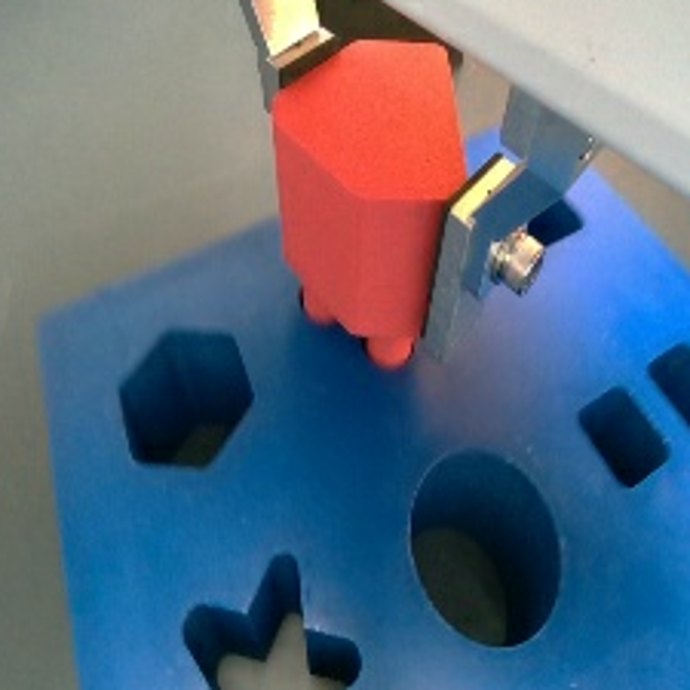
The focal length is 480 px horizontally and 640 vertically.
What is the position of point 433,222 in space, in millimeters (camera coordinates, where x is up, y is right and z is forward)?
(22, 21, 116)

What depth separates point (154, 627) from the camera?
0.405ft

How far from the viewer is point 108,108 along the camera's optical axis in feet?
1.009

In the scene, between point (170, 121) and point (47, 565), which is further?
point (170, 121)

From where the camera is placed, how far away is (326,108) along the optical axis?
130mm

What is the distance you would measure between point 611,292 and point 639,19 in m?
0.139

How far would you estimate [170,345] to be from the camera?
6.67 inches

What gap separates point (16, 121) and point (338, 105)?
0.271 metres

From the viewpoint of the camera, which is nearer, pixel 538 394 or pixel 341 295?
pixel 341 295

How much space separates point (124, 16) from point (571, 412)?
37.6cm

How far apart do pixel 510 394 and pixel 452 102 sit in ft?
0.238

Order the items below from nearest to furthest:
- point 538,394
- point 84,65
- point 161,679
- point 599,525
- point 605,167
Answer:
1. point 161,679
2. point 599,525
3. point 538,394
4. point 605,167
5. point 84,65

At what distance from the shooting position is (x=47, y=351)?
16.1 cm

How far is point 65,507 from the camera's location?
0.137 meters

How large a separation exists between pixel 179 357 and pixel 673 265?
7.61 inches

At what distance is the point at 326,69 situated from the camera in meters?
0.138

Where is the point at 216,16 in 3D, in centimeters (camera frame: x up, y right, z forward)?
(18.8, -9.8, 36.5)

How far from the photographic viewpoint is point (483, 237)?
107 millimetres

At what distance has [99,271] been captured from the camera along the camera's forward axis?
0.244 m

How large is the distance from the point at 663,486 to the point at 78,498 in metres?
0.176

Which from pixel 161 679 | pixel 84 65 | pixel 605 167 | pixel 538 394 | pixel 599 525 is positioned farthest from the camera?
pixel 84 65

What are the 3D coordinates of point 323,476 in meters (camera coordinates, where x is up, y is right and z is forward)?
(-0.030, -0.006, 0.144)

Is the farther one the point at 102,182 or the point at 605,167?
the point at 605,167
